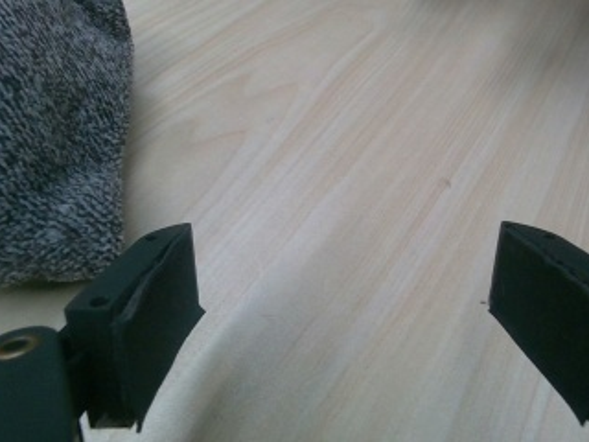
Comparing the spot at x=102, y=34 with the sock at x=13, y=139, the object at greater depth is the spot at x=102, y=34.
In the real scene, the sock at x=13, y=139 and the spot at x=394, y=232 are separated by 134 mm, point to point.
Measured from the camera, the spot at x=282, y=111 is 189 mm away.
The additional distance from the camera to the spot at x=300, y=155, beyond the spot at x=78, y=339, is 112 mm.
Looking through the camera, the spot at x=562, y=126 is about 210 mm away.
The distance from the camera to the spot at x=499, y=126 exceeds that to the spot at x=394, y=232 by 40 mm.
